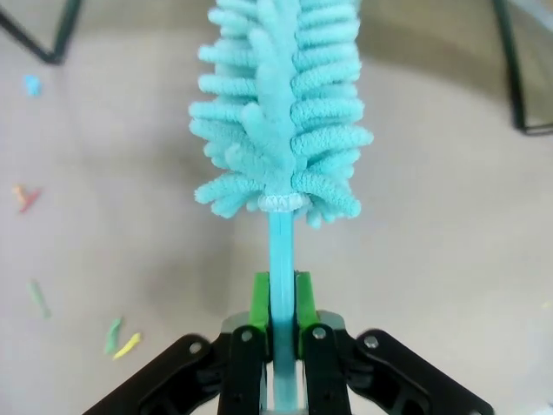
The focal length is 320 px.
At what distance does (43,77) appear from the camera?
0.166 metres

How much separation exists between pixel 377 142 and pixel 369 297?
0.116 meters

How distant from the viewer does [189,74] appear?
0.189 m

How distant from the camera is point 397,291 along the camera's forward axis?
230 millimetres

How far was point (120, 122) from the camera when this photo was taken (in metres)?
0.182

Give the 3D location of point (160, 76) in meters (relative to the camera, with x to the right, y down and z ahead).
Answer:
(-0.076, -0.086, 0.185)

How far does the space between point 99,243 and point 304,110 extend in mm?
157

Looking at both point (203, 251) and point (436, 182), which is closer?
point (203, 251)

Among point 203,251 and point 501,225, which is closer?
point 203,251

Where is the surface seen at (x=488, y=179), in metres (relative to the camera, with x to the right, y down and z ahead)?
(0.194, -0.026, 0.243)

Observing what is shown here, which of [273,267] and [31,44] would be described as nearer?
[273,267]

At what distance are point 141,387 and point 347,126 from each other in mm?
118

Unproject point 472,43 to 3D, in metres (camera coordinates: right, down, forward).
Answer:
(0.190, -0.160, 0.235)

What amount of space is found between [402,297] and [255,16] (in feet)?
0.723

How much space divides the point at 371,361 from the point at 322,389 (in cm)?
2.2

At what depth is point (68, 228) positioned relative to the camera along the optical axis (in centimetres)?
18.0

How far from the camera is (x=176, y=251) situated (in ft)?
0.643

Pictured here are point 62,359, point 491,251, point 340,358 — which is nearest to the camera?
point 340,358

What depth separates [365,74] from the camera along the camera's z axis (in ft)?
0.700

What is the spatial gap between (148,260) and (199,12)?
0.173m

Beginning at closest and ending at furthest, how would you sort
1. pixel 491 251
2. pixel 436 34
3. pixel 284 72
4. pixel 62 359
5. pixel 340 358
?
pixel 340 358
pixel 284 72
pixel 62 359
pixel 436 34
pixel 491 251

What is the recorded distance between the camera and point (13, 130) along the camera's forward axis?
165 millimetres

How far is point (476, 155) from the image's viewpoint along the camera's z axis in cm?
23.9
